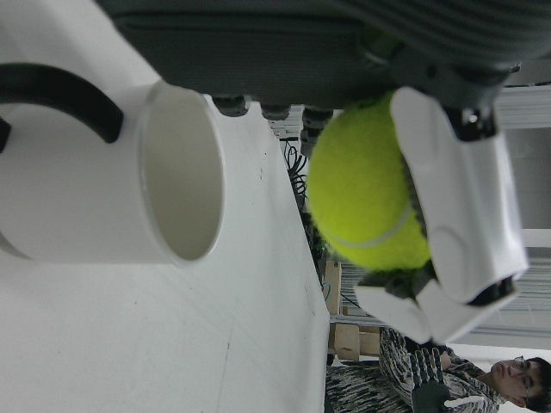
Guess how far the ball at (367, 194) is from the lens. In centimetres, please. Just the number.
12.0
What's the camera depth reading for point (127, 354)? In centimetres, please. Just the number.
30.0
Length of the straight line joining the ball at (367, 194) and point (357, 135)? In centimetres, please. Just the number.
1.8
Range to point (149, 372)? In centimetres, please. Just the number.
33.0
what's the real distance point (149, 372) to point (522, 41)
In centimetres, please. Just the number.
34.6
Estimate the distance from the camera to point (104, 392). In centimetres, please. Just the number.
27.2
Tell me the distance from the viewpoint to point (522, 41). In centimetres, please. Just the number.
6.2
What distance is point (302, 370) from the camera at? In centimetres, please. Just the number.
91.8
